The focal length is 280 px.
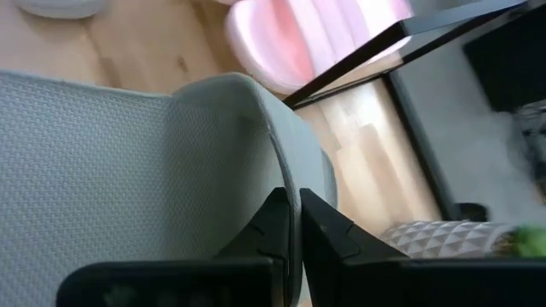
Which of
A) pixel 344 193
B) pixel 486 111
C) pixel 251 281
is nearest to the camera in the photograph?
pixel 251 281

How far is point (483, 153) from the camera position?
197.5cm

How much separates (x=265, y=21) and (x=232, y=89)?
0.566 feet

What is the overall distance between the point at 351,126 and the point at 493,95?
2338 millimetres

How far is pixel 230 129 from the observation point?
0.125m

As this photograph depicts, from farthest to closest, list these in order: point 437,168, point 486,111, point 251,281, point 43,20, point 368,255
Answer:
point 486,111, point 437,168, point 43,20, point 368,255, point 251,281

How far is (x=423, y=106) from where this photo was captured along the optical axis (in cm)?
179.4

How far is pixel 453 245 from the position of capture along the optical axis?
28.3 centimetres

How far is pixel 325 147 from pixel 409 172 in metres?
0.148

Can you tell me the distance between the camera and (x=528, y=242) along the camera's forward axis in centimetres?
25.8

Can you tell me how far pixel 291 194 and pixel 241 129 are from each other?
0.151 ft

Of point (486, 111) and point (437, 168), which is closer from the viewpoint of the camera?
point (437, 168)

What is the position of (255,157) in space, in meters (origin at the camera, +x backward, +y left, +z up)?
(-0.125, 0.008, -0.002)

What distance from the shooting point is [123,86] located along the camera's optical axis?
261 millimetres

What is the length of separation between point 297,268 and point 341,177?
277mm

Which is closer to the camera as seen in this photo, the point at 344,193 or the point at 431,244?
the point at 431,244

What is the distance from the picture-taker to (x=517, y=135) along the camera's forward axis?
220.8cm

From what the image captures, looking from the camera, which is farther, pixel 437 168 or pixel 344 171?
pixel 437 168

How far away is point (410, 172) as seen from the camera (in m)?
0.403

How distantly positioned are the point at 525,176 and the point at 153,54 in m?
2.810

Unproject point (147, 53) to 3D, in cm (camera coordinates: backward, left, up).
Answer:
(-27.6, 12.5, 10.0)

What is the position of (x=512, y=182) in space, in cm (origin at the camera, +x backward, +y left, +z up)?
(-205.9, -177.5, -21.4)

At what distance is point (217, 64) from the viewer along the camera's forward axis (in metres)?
0.307
